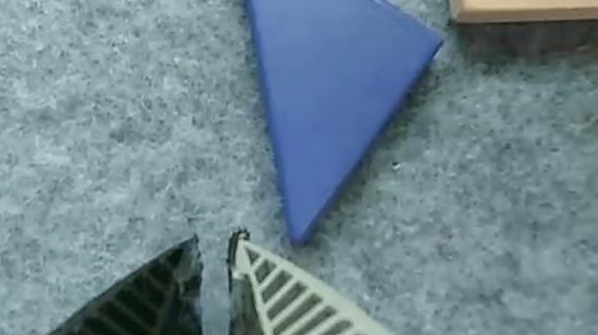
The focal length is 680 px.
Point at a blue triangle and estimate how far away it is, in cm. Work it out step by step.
Position in the image: (345, 56)
Endpoints: (261, 75), (438, 43)
Span in the image = √((438 - 261)² + (75 - 43)²) = 180 px
Actual span ≈ 3.3 cm
Distance from the camera = focal length × actual span / span in the image = 680 × 3.3 / 180 = 12.5 cm
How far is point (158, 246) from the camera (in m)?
0.13
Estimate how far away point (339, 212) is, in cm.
13.3
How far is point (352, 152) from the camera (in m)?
0.12
